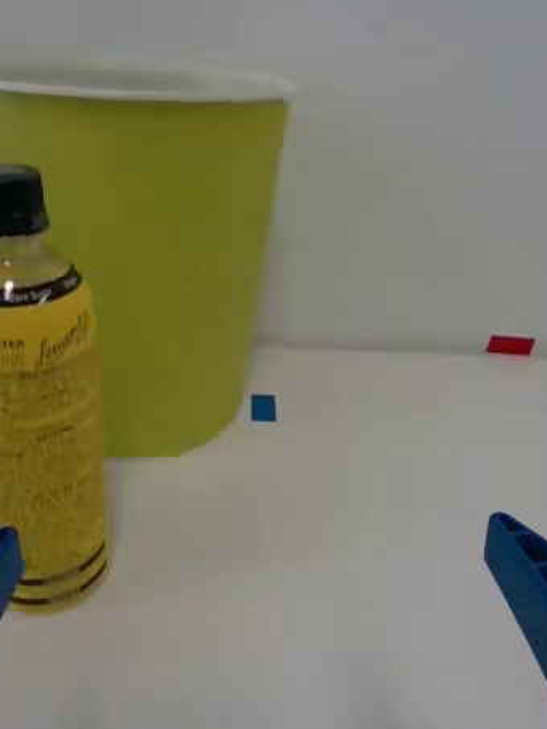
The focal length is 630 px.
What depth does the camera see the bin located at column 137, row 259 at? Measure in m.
about 0.344 meters
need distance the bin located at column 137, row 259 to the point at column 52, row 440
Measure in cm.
about 12.4 centimeters
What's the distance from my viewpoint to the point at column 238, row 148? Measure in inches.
about 13.3 inches
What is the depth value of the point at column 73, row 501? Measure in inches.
about 11.1 inches
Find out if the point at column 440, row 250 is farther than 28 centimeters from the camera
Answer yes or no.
yes
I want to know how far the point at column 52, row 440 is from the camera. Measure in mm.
about 259 millimeters
